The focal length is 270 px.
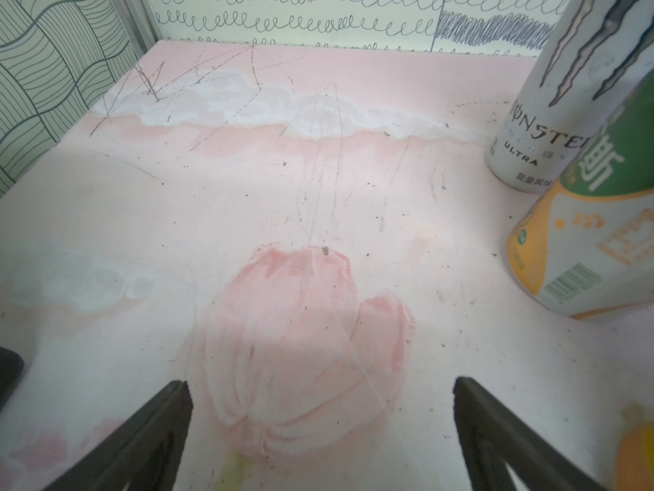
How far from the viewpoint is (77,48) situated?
11.80 inches

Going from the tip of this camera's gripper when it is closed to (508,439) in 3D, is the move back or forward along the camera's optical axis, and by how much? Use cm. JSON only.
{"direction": "back", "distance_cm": 2.5}

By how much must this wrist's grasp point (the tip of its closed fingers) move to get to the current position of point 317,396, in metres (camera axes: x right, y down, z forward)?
(-0.003, 0.020, 0.039)

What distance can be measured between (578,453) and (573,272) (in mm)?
74

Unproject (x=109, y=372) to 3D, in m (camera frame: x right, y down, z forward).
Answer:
(-0.112, 0.061, 0.141)

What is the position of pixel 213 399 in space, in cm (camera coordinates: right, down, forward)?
(-5.5, 7.0, 13.5)

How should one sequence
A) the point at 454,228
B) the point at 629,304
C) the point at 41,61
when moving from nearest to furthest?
the point at 629,304 → the point at 454,228 → the point at 41,61

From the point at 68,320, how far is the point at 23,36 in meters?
0.281

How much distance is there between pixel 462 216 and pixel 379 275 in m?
0.077

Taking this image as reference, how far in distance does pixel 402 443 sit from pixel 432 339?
0.049m

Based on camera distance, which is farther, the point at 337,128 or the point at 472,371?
the point at 337,128

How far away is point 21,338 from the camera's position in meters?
0.149

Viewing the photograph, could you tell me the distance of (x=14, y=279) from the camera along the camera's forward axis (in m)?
0.168

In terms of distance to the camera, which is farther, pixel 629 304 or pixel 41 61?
pixel 41 61

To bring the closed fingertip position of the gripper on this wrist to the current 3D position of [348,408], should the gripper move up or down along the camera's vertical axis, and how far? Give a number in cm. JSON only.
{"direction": "down", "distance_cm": 2.4}

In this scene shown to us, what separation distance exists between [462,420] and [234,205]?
0.577 feet

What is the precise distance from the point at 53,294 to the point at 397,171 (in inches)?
9.58

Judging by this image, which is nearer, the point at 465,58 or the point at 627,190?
the point at 627,190

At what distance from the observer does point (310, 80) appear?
295mm

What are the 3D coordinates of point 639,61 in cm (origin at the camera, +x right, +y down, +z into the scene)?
(14.9, -8.2, 13.2)

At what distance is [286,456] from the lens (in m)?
0.123

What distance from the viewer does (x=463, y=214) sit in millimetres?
197

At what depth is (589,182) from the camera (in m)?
0.116

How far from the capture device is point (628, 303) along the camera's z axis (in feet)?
0.421

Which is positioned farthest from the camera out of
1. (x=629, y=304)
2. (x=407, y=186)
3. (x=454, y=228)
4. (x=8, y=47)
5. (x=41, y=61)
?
(x=41, y=61)

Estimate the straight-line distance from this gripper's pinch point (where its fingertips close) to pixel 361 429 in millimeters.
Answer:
48

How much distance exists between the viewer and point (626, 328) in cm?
15.4
